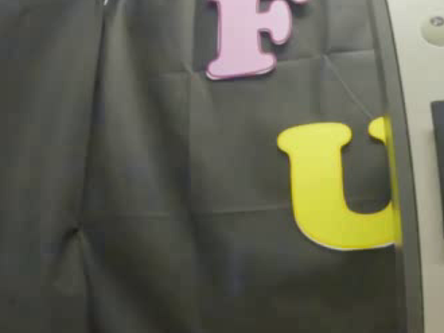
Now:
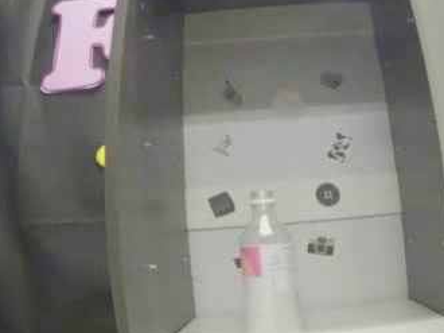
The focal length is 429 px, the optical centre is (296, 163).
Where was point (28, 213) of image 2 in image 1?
[204, 202]
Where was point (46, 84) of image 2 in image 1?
[212, 70]
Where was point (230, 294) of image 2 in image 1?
out of view
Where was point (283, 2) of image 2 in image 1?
out of view
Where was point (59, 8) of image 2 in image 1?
out of view
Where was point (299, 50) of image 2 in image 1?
out of view
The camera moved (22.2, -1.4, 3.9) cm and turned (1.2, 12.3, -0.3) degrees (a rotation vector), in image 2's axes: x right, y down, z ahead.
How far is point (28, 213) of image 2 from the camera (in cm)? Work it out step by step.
Match in image 1: (204, 202)
Lens distortion: too large to triangulate
Depth ≈ 90.1 cm
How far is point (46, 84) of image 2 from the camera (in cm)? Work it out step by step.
Match in image 1: (212, 70)
Lens distortion: too large to triangulate
Depth ≈ 99.8 cm
